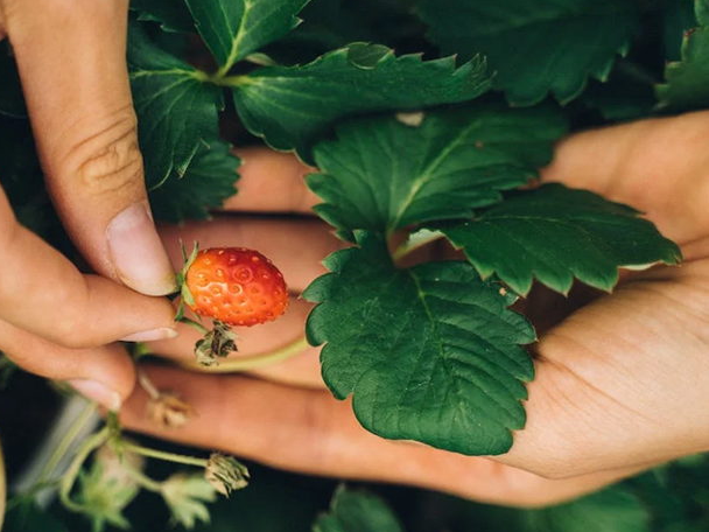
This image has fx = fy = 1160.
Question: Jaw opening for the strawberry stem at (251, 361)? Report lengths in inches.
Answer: 0.1

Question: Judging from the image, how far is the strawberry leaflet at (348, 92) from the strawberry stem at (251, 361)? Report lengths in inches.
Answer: 2.5

